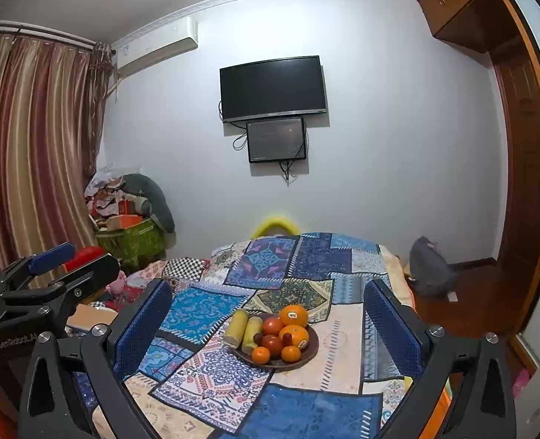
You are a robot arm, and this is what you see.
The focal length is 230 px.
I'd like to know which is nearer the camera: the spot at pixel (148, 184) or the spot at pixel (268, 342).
The spot at pixel (268, 342)
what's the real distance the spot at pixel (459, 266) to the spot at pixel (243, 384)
2.105 m
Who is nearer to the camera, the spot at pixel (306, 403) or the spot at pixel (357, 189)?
The spot at pixel (306, 403)
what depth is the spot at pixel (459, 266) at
1.508 m
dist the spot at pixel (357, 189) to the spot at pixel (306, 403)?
1.462 m
